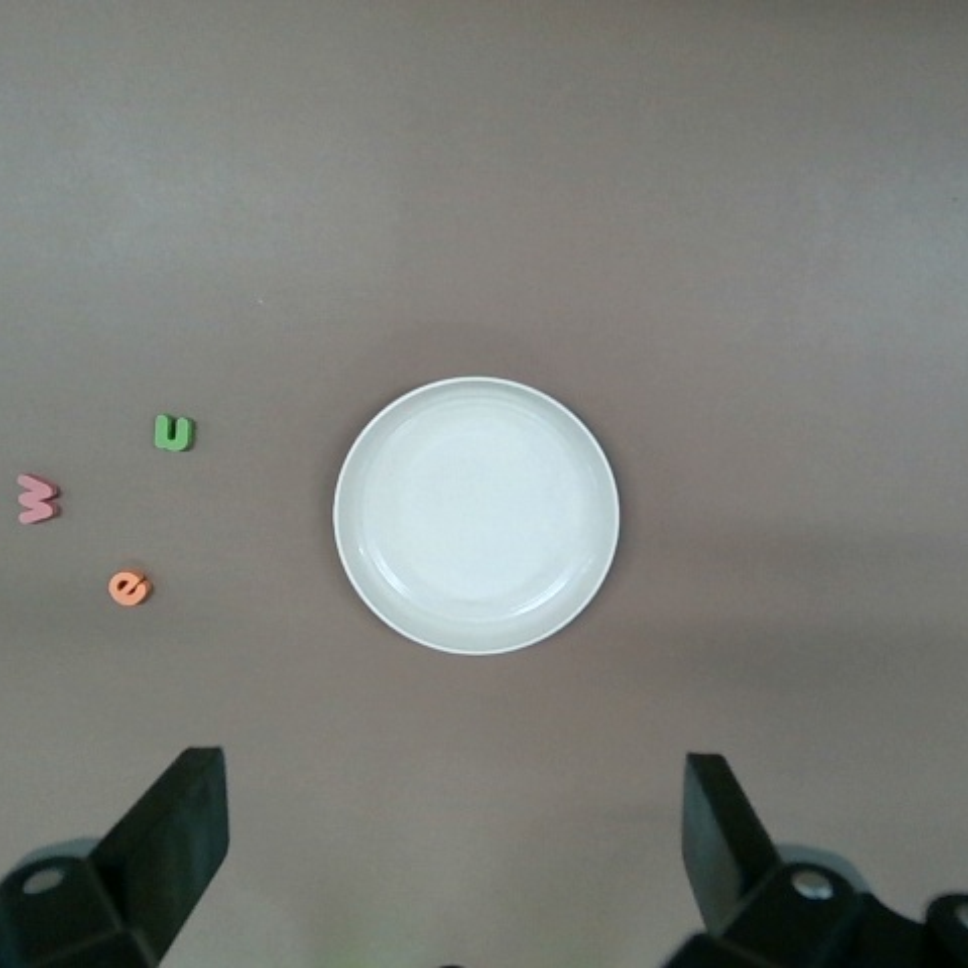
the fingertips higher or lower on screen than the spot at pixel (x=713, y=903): higher
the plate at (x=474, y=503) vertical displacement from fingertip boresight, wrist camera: 0.2 cm up
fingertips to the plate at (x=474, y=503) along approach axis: 40.0 cm
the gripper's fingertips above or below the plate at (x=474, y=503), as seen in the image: below
